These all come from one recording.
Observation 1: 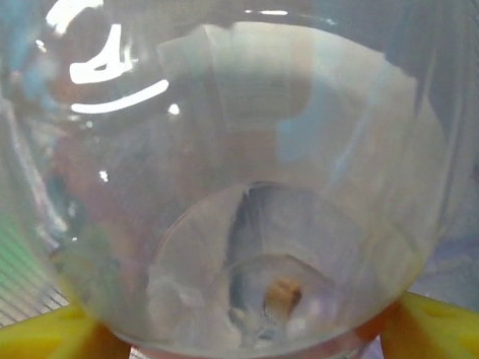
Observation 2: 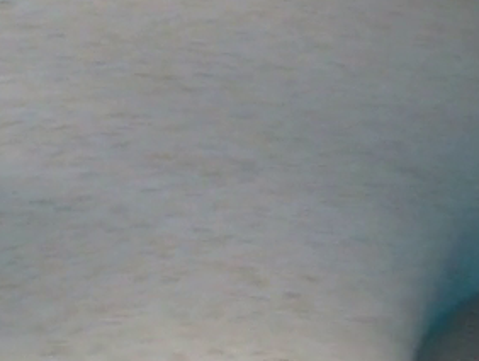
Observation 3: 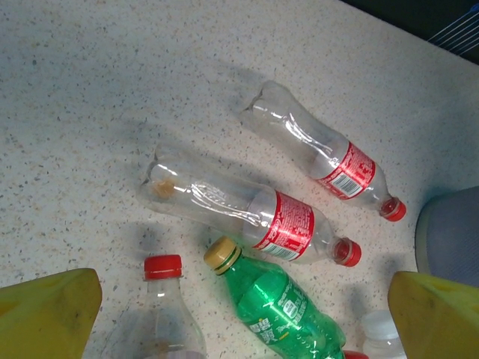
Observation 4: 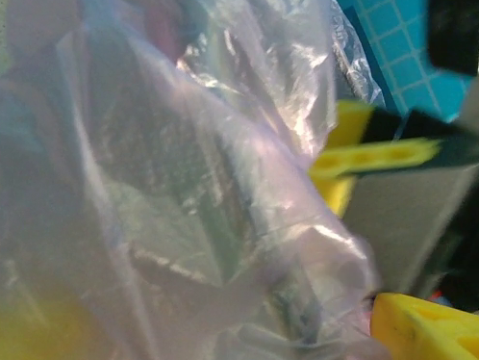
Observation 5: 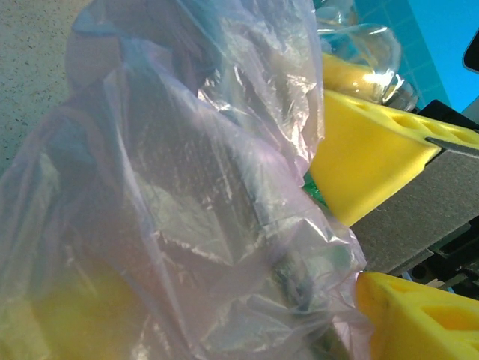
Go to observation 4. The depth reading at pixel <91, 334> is 0.068 meters.
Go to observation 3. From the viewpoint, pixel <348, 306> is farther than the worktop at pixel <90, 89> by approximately 0.070 meters.
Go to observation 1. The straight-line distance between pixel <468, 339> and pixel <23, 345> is 0.079 meters.
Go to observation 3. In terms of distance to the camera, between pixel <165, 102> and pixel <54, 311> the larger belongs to pixel <165, 102>.
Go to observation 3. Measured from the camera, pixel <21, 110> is 0.249 meters away.
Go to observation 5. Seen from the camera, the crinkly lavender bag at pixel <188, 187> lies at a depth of 0.065 meters.
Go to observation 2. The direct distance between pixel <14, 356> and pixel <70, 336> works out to 0.028 meters.
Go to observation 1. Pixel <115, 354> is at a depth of 0.084 meters.
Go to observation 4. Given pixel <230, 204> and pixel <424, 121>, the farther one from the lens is pixel <424, 121>.
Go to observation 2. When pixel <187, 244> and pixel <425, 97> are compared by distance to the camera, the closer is pixel <187, 244>.
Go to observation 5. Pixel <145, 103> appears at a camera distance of 0.065 meters.
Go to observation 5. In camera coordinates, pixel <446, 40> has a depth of 0.426 meters.
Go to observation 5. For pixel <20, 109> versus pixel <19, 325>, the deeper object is pixel <20, 109>.
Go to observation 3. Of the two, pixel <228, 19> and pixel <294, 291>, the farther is pixel <228, 19>.
